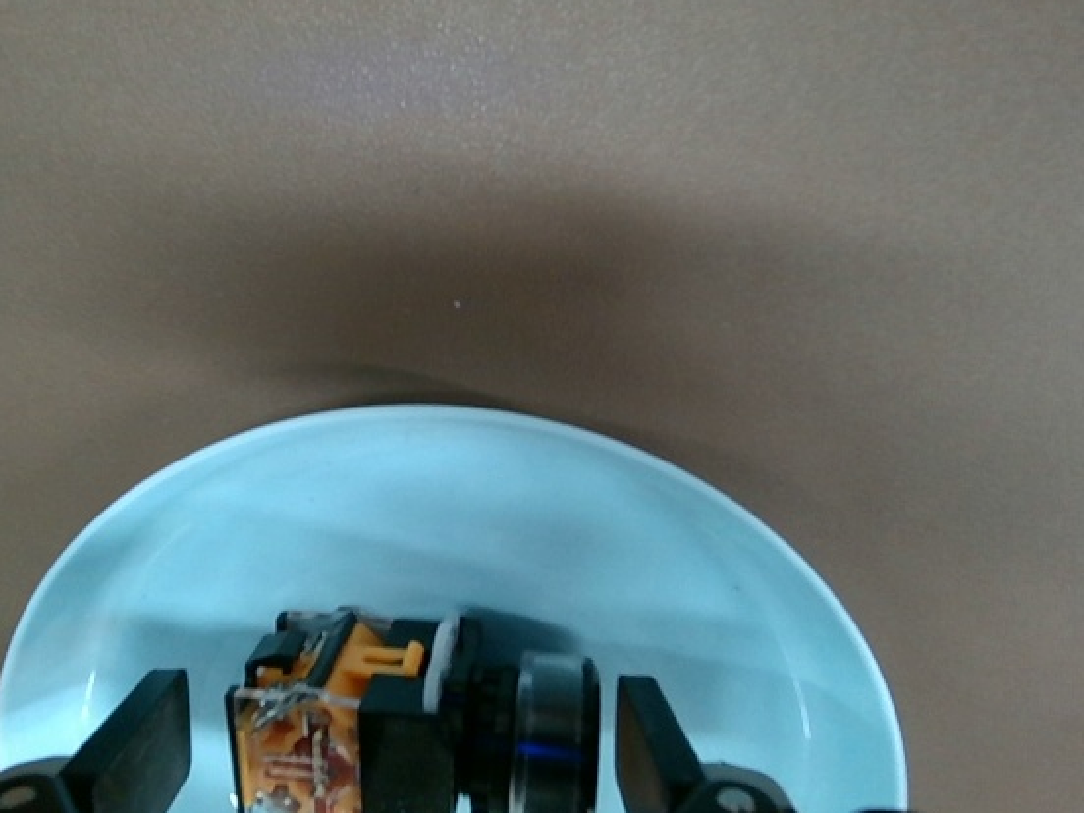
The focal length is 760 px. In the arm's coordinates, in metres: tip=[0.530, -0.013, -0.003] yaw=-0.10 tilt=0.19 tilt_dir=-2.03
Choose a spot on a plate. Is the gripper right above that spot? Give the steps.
Plate: at (415, 515)
Spot straight below the gripper: (410, 696)
Offset right in the image ≈ 0.003 m
Offset up in the image ≈ 0.044 m
Image right, in the arm's axes = (cos(yaw), sin(yaw)) = (cos(-0.10), sin(-0.10)) = (0.995, -0.100)
Image up, in the arm's axes = (-sin(yaw), cos(yaw)) = (0.100, 0.995)
Move = offset right · image right + offset up · image up = 0.003 · (0.995, -0.100) + 0.044 · (0.100, 0.995) = (0.007, 0.043) m
New position = tip + move = (0.530, -0.013) + (0.007, 0.043) = (0.537, 0.030) m
Length of the move = √(0.007² + 0.043²) = 0.044 m
Lined up (within 0.02 m)? 0.044 ≥ 0.02, so no
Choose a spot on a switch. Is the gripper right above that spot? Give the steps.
Switch: at (407, 727)
Spot straight below the gripper: (410, 696)
Offset right in the image ≈ 0.003 m
Offset up in the image ≈ 0.014 m (as if seen from straight overhead; perspective puts the point's pixel below the landing spot)
Image right, in the arm's axes = (cos(yaw), sin(yaw)) = (cos(-0.10), sin(-0.10)) = (0.995, -0.100)
Image up, in the arm's axes = (-sin(yaw), cos(yaw)) = (0.100, 0.995)
Move = offset right · image right + offset up · image up = 0.003 · (0.995, -0.100) + 0.014 · (0.100, 0.995) = (0.004, 0.014) m
New position = tip + move = (0.530, -0.013) + (0.004, 0.014) = (0.534, 0.001) m
Length of the move = √(0.004² + 0.014²) = 0.015 m
Lined up (within 0.02 m)? 0.015 < 0.02, so yes
